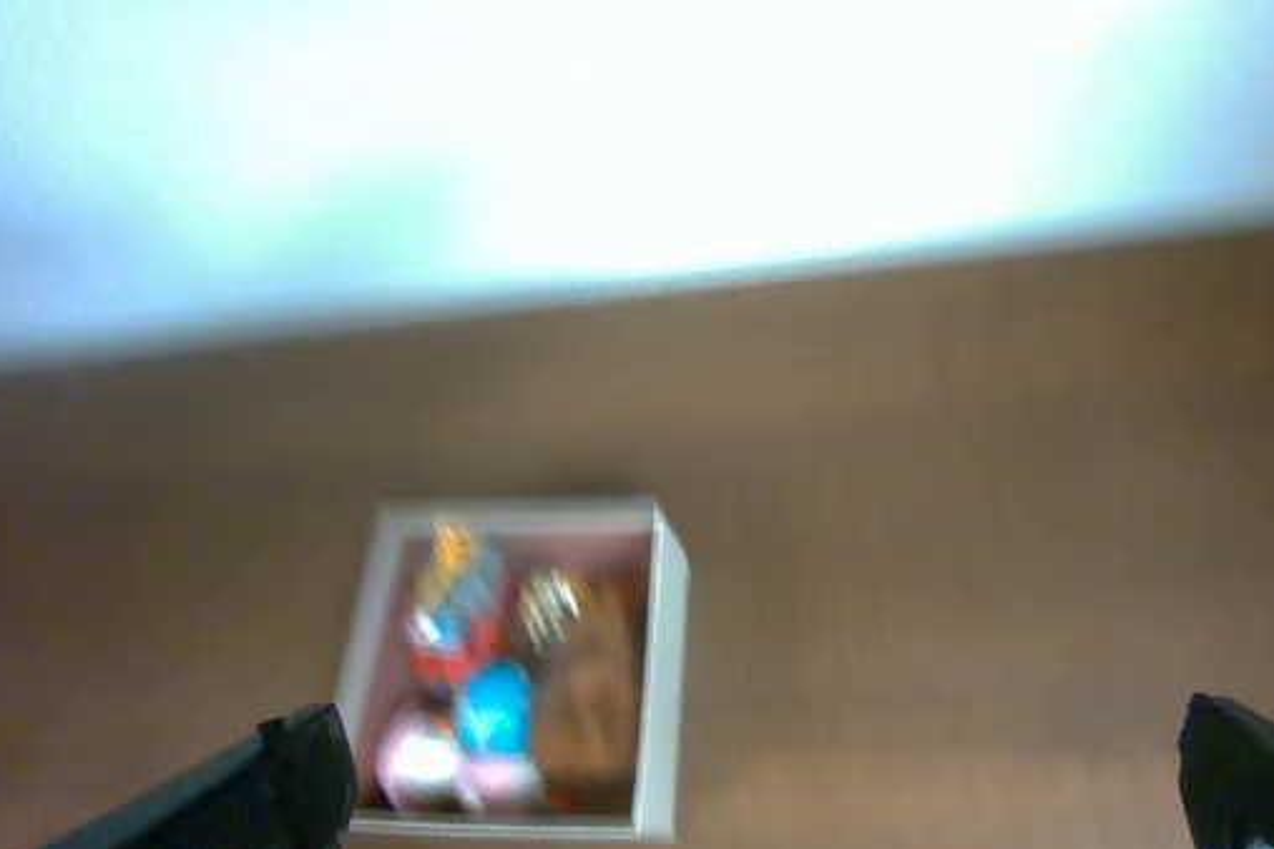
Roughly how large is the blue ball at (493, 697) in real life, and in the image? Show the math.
Physical size ≈ 5.2 cm
Edges: (493, 666), (493, 752)
Apparent size = 752 − 666 = 86 px
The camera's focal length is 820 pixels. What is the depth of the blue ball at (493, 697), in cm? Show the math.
Distance = focal length × physical size ÷ apparent size = 820 × 5.2 ÷ 86 = 49.6 cm
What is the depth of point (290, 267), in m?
0.722
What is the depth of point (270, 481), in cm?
68.9
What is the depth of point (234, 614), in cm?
63.6
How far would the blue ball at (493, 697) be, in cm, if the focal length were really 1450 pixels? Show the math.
Distance = focal length × physical size ÷ apparent size = 1450 × 5.2 ÷ 86 = 87.7 cm
